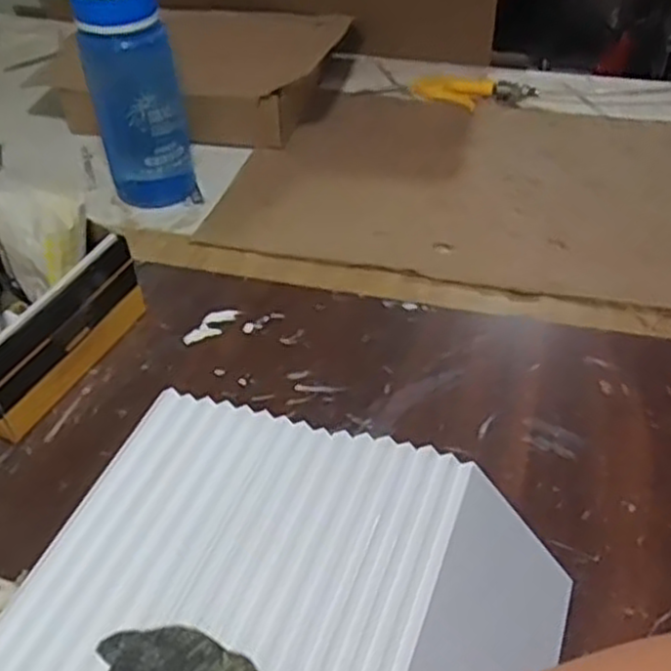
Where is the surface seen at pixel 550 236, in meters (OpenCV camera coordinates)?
(0.258, -0.118, 0.920)

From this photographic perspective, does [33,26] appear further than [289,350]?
Yes

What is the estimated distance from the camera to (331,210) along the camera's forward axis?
0.959m

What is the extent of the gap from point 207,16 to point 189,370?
647 millimetres

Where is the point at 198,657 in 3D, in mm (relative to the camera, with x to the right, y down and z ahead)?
(-64, 152, 353)

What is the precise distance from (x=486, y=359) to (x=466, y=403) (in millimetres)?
63

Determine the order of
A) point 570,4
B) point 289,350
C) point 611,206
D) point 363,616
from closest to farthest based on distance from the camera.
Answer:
point 363,616, point 289,350, point 611,206, point 570,4

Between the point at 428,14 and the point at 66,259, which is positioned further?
the point at 428,14

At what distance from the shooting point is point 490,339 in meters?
0.771

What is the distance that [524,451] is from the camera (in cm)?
66.5

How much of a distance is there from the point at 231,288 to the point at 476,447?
1.083 feet

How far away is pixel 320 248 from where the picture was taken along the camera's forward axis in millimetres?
931

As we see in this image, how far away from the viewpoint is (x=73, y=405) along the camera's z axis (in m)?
0.727

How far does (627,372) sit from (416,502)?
0.336 metres

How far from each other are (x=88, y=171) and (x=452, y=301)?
0.570m

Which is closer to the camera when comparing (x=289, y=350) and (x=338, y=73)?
(x=289, y=350)

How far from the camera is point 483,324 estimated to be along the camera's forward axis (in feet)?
2.600

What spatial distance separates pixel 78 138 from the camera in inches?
44.96

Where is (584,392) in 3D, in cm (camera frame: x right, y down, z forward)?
(23.7, 5.4, 71.8)

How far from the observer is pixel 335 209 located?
37.83 inches

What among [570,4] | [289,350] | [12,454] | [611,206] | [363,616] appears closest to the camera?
[363,616]

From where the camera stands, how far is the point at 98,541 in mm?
489

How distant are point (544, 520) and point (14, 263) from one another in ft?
1.874
